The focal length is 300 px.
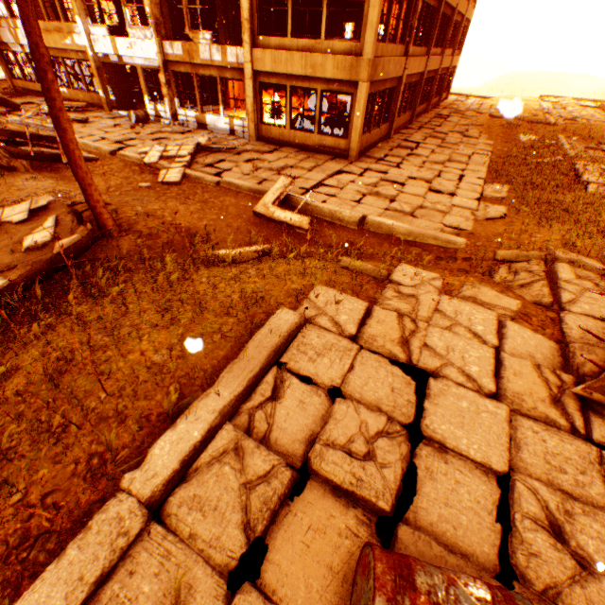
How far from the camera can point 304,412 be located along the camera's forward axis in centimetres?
309

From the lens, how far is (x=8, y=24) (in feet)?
58.2

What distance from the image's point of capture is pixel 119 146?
12359mm

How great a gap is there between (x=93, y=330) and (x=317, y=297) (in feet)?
9.93

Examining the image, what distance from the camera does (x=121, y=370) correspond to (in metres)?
3.51

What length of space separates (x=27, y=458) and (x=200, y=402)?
161 cm

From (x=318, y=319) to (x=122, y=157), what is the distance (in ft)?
38.6

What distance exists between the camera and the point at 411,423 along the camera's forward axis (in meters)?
3.02

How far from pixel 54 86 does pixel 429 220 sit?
8.68m

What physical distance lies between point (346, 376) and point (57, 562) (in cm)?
277

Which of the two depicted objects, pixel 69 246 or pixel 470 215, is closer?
pixel 69 246

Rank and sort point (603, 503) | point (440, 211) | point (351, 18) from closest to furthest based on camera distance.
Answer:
1. point (603, 503)
2. point (440, 211)
3. point (351, 18)

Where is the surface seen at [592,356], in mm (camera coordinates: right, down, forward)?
(3726, 699, 3891)

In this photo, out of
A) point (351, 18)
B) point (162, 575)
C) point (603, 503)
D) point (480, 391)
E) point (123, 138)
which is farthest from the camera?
point (351, 18)

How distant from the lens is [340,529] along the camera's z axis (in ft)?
7.80

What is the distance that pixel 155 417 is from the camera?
3170 millimetres

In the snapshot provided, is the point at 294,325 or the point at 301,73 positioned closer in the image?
the point at 294,325

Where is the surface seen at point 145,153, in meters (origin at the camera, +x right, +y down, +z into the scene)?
(-6.05, -5.72, 11.62)

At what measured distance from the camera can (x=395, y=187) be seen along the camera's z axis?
34.6 feet

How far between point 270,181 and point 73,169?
588cm

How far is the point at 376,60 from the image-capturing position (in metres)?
10.9

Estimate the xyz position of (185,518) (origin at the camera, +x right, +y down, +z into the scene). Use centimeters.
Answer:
(-90, 167, 234)

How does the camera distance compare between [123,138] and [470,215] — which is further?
[123,138]
